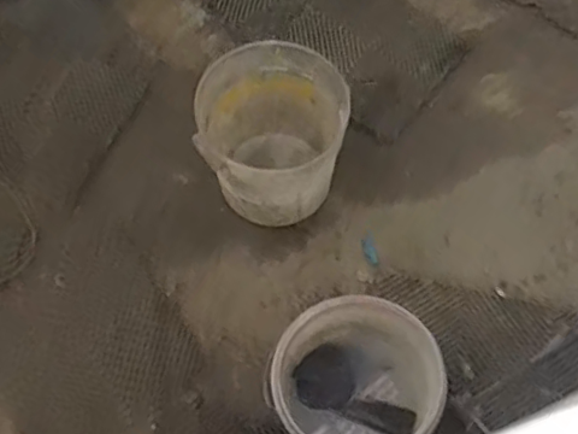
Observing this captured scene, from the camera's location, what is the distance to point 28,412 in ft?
4.75

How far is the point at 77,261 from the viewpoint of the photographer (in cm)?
158.8

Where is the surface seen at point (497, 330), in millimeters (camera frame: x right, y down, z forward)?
(461, 251, 1492)

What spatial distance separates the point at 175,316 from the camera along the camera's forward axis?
1.54 meters

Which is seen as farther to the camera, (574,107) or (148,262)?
(574,107)

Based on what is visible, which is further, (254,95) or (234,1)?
(234,1)

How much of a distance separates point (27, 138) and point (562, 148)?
1315 mm

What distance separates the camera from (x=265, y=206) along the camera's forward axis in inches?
60.20

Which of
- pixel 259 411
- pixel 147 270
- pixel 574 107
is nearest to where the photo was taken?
pixel 259 411

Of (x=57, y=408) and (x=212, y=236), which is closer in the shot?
(x=57, y=408)

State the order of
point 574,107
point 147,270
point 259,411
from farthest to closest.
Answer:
1. point 574,107
2. point 147,270
3. point 259,411

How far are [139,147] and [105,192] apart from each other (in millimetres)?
134

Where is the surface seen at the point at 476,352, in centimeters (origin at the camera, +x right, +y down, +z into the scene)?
(40.9, 29.6, 147.3)

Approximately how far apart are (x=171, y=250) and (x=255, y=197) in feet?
0.88

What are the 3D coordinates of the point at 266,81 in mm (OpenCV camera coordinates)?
(-48, -294, 1566)

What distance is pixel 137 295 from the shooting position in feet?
5.10

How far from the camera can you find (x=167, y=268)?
62.39 inches

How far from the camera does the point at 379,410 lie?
1332 millimetres

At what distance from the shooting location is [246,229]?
161.6 cm

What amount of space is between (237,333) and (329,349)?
0.914 feet

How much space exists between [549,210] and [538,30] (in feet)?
1.70

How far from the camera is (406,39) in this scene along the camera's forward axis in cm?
186.0

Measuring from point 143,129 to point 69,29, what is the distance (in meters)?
0.36
